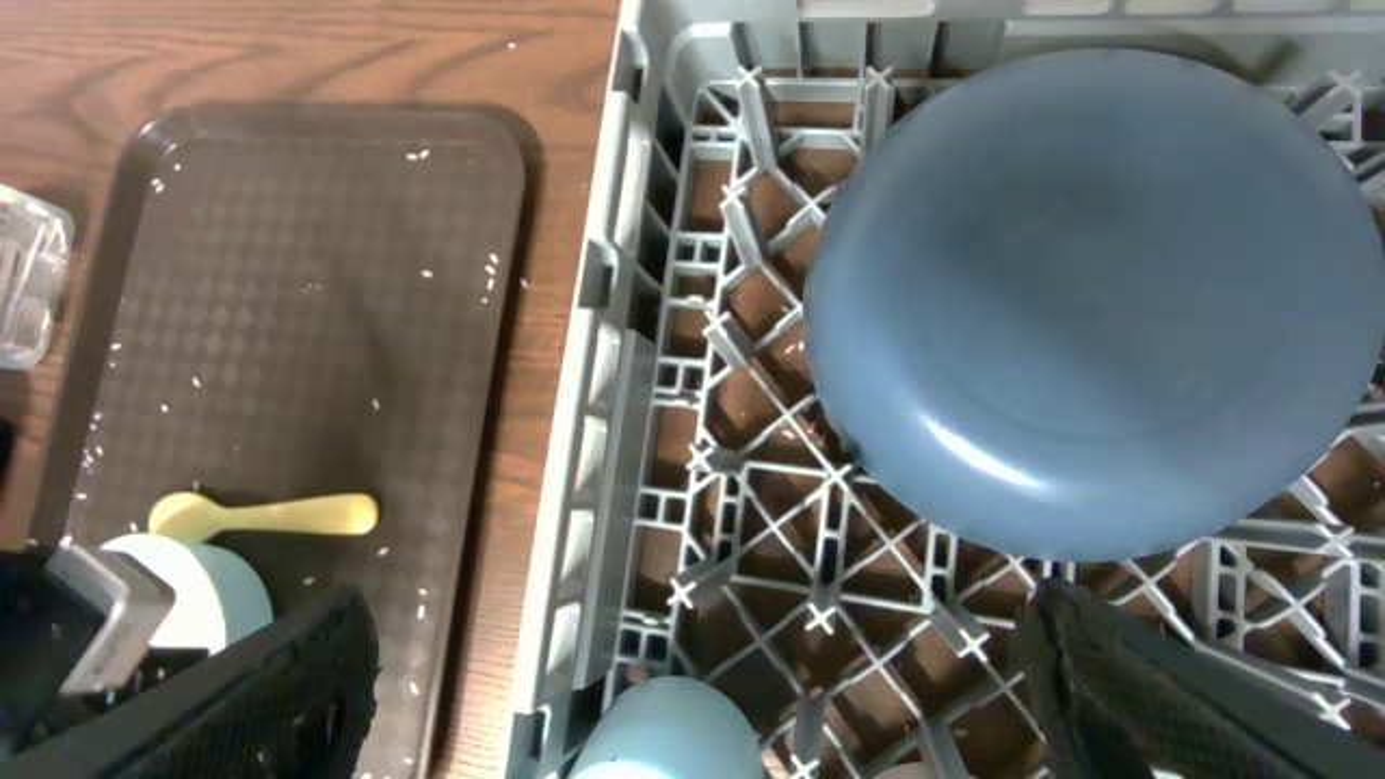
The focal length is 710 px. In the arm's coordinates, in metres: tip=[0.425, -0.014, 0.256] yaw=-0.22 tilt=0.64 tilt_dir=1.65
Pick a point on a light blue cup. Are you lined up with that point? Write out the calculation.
Light blue cup: at (676, 734)
Going straight down, the gripper lands at: (797, 554)
Gap right in the picture ≈ -0.040 m
Gap up in the picture ≈ -0.061 m
Picture right, in the arm's axes = (cos(yaw), sin(yaw)) = (cos(-0.22), sin(-0.22)) = (0.976, -0.218)
Picture up, in the arm's axes = (-sin(yaw), cos(yaw)) = (0.218, 0.976)
Move = gap right · picture right + gap up · picture up = -0.040 · (0.976, -0.218) + (-0.061) · (0.218, 0.976) = (-0.052, -0.051) m
Target = tip + move = (0.425, -0.014) + (-0.052, -0.051) = (0.373, -0.065) m
Distance to move = √((-0.052)² + (-0.051)²) = 0.073 m
Lined up (within 0.02 m)? 0.073 ≥ 0.02, so no
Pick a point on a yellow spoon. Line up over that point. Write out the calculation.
Yellow spoon: at (189, 518)
Going straight down, the gripper lands at: (797, 554)
Gap right in the picture ≈ -0.363 m
Gap up in the picture ≈ 0.012 m
Picture right, in the arm's axes = (cos(yaw), sin(yaw)) = (cos(-0.22), sin(-0.22)) = (0.976, -0.218)
Picture up, in the arm's axes = (-sin(yaw), cos(yaw)) = (0.218, 0.976)
Move = gap right · picture right + gap up · picture up = -0.363 · (0.976, -0.218) + 0.012 · (0.218, 0.976) = (-0.352, 0.091) m
Target = tip + move = (0.425, -0.014) + (-0.352, 0.091) = (0.073, 0.077) m
Distance to move = √((-0.352)² + 0.091²) = 0.364 m
Lined up before the move (within 0.02 m)? 0.364 ≥ 0.02, so no
